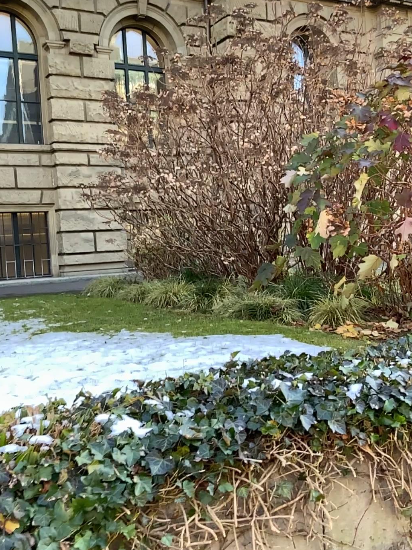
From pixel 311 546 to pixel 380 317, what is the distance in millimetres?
2859

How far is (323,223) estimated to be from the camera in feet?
12.4

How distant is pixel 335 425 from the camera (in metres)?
1.95

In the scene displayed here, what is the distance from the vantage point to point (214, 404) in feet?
6.48

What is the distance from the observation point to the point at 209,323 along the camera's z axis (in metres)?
4.79

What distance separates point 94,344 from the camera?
160 inches

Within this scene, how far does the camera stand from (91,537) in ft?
4.83

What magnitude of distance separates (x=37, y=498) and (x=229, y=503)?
548mm

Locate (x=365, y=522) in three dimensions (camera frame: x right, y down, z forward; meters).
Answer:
(0.52, 0.80, 2.07)

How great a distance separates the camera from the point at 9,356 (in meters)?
3.81

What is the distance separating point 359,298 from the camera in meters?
4.45

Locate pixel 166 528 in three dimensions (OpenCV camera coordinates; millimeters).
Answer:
(-101, 656, 1679)

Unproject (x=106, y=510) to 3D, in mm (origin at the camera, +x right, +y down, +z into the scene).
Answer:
(-232, 548, 1516)

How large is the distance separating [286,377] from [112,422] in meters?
0.63

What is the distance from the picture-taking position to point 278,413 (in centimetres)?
191
